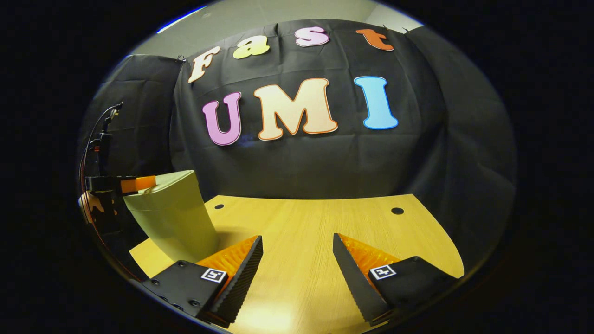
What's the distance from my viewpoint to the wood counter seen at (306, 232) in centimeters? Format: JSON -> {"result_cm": 47.7}
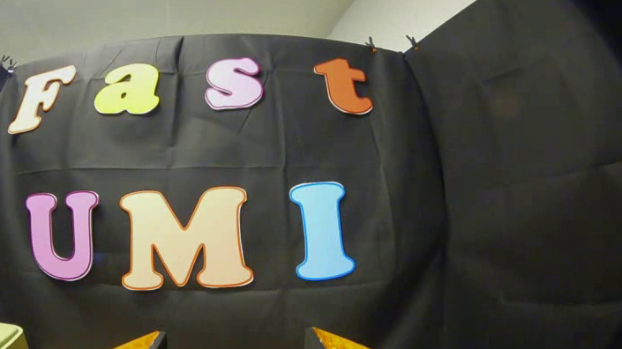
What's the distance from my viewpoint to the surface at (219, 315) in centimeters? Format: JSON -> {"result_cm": 63.5}
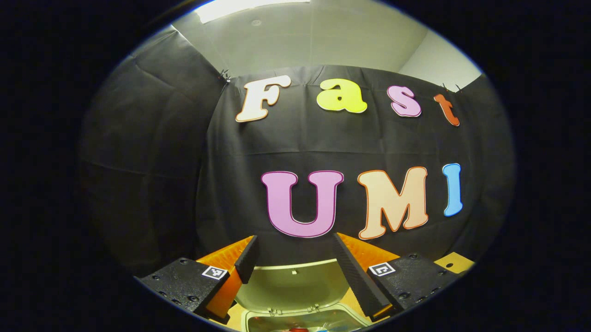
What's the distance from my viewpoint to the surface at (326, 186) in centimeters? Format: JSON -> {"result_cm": 51.6}
